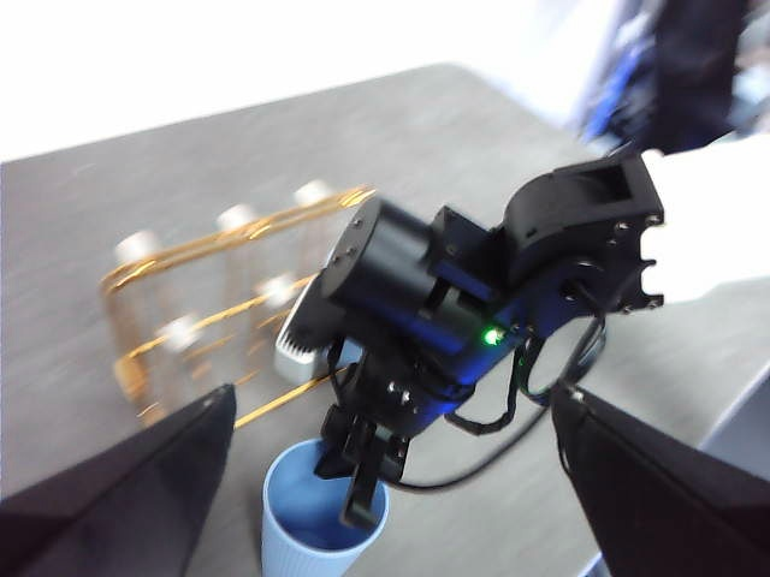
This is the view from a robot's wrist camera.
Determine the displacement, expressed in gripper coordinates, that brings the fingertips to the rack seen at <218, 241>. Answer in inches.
left: 5.6, down: 1.8, forward: 12.4
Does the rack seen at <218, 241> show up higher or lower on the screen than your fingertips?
Higher
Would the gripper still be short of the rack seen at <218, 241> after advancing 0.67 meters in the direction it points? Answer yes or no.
No
